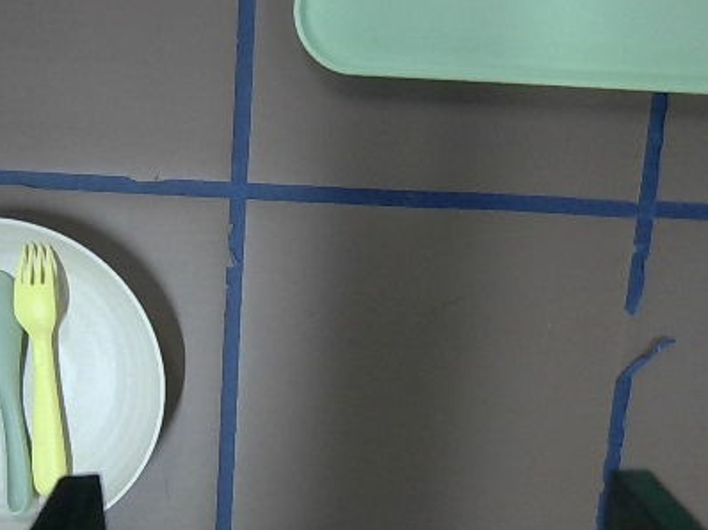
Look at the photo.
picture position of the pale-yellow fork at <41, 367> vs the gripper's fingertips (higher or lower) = higher
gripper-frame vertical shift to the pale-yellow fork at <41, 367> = down: 0.073 meters
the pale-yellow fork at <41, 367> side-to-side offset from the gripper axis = left: 0.166 meters
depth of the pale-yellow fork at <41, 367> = 0.491 meters
